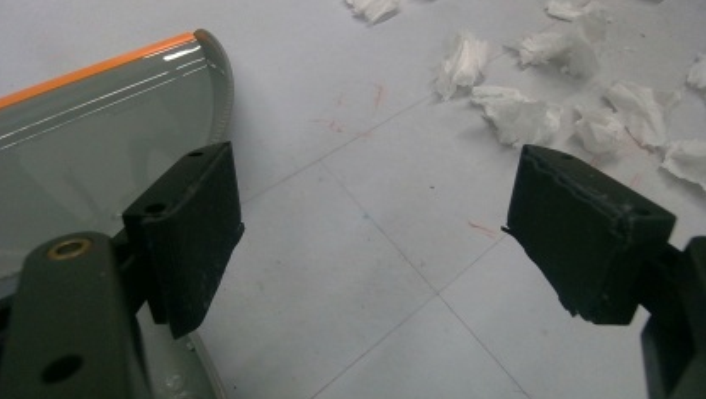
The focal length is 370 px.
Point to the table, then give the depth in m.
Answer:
(370, 238), 0.176 m

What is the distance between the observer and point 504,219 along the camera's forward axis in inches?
7.28

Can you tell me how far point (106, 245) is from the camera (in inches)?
2.72

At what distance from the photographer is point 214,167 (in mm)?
90

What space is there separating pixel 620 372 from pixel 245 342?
15.3cm

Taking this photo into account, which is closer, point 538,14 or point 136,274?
point 136,274

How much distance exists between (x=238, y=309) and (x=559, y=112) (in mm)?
202

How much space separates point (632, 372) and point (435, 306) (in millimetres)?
82

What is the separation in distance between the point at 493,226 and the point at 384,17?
6.84 inches

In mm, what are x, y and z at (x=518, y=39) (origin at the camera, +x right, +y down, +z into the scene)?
(116, -112, 257)

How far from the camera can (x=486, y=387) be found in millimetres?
144

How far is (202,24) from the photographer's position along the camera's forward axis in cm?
25.5

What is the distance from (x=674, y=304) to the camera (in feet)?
0.209

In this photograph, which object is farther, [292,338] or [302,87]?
[302,87]

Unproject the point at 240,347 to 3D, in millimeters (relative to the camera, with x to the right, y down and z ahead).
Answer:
(-46, 60, 149)

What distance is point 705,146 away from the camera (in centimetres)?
19.8

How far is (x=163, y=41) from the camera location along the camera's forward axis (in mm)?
235

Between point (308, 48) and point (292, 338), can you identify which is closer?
point (292, 338)
